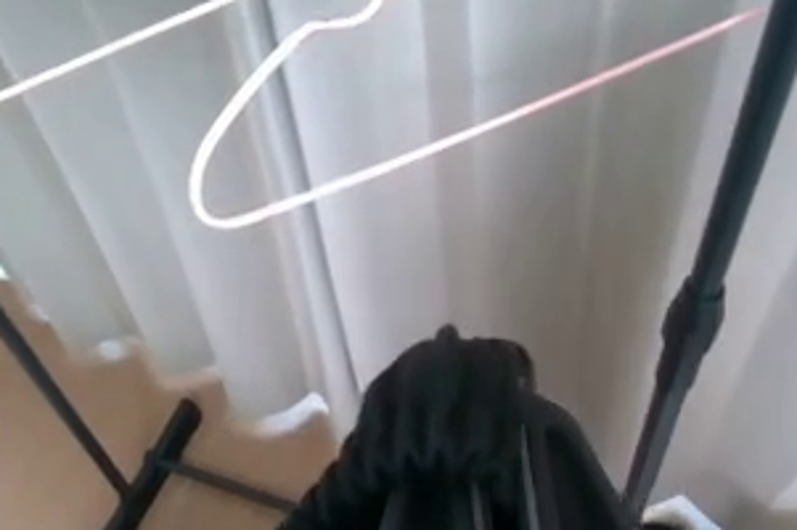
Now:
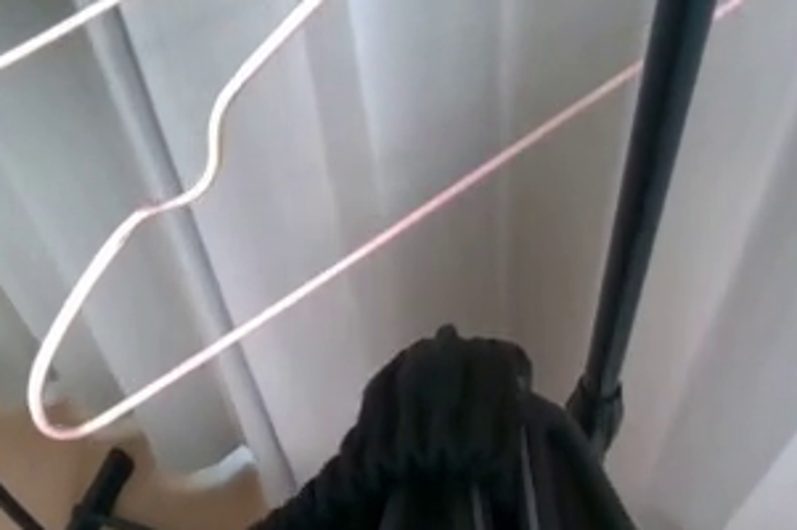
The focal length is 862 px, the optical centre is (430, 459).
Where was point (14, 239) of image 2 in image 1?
[109, 183]
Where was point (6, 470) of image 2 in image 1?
[79, 418]
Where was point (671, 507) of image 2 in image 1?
[732, 464]
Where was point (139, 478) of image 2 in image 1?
[207, 427]
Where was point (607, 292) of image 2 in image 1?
[731, 174]
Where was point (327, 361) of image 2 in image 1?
[403, 308]
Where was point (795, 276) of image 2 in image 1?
out of view
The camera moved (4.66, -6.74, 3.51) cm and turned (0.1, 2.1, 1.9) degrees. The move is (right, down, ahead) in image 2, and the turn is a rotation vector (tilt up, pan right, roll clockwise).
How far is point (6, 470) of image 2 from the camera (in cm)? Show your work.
Match in image 1: (79, 418)
Lens distortion: small
With the camera's turn undone = (79, 418) rotated by (-0.1, -2.1, -1.9) degrees = (40, 431)
Disparity in y = 431 - 470 = -39 px
Pixels from centre = 431 - 459 = -28 px
Depth = (focal length * move down - pixels from centre * move ahead) / disparity = (862 * (-6.74) - (-28) * 3.51) / (-39) = (-5809.88 - (-98.28)) / (-39) = -5711.6 / (-39) = 146.5 cm
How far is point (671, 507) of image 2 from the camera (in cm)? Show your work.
Match in image 1: (732, 464)
Lens distortion: small
With the camera's turn undone = (732, 464) rotated by (-0.1, -2.1, -1.9) degrees = (697, 456)
Disparity in y = 456 - 507 = -51 px
Pixels from centre = 456 - 459 = -3 px
Depth = (focal length * move down - pixels from centre * move ahead) / disparity = (862 * (-6.74) - (-3) * 3.51) / (-51) = (-5809.88 - (-10.53)) / (-51) = -5799.35 / (-51) = 113.7 cm
